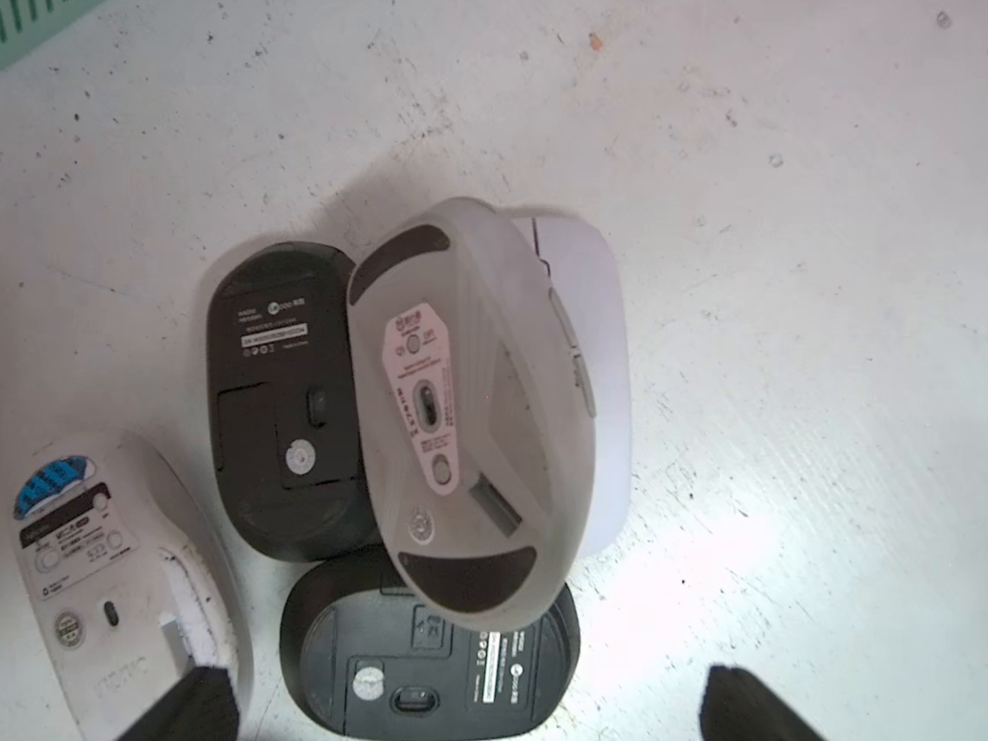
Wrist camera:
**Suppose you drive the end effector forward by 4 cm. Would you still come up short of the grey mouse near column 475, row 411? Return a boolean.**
true

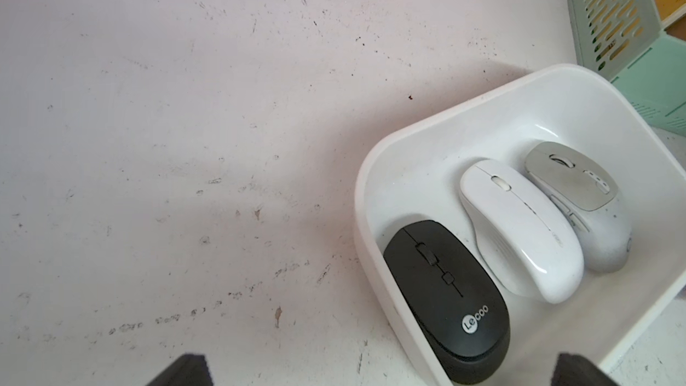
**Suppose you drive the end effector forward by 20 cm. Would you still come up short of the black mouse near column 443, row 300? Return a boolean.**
false

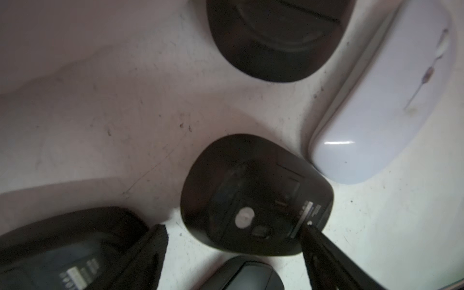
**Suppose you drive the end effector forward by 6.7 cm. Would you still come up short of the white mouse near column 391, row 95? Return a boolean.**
false

